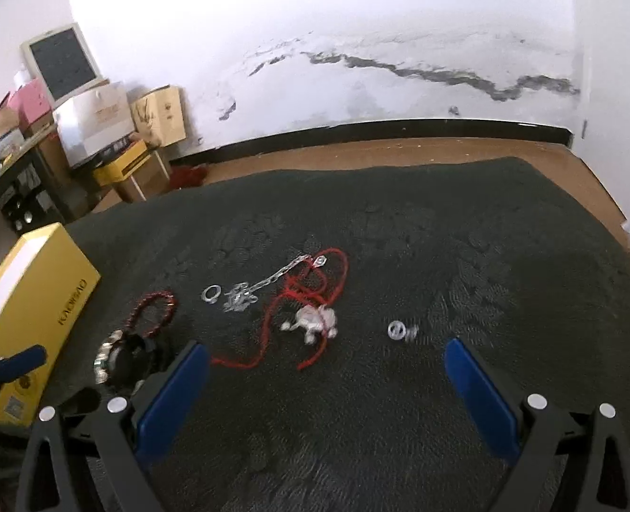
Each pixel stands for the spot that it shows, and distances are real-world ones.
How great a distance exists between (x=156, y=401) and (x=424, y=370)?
0.170m

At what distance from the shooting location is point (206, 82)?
1.316 metres

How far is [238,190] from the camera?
412mm

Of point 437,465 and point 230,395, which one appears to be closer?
point 437,465

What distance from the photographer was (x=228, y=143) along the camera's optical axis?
5.210 feet

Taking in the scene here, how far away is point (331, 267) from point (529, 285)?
0.596ft

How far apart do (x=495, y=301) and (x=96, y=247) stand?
59.0 centimetres

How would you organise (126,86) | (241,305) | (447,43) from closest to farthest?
(241,305) < (447,43) < (126,86)

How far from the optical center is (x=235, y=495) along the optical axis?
0.140 meters

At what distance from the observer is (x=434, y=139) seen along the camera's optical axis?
135.1 cm

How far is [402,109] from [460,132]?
330 mm

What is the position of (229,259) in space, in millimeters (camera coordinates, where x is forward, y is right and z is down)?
(308, -93, 4)

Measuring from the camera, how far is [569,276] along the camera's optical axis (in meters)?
0.193

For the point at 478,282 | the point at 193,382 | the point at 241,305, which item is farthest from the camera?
the point at 241,305

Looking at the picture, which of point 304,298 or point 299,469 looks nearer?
point 299,469

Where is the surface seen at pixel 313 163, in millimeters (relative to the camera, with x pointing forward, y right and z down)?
(1386, -11, -456)

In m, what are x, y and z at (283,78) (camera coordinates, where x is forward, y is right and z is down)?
(1.280, -0.169, -0.898)

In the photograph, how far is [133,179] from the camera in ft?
4.108

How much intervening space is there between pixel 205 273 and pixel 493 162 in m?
0.406

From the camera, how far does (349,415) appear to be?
0.170m

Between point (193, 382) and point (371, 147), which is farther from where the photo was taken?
point (371, 147)

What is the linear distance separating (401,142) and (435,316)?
1.369m

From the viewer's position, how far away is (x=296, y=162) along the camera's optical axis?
1.431 m
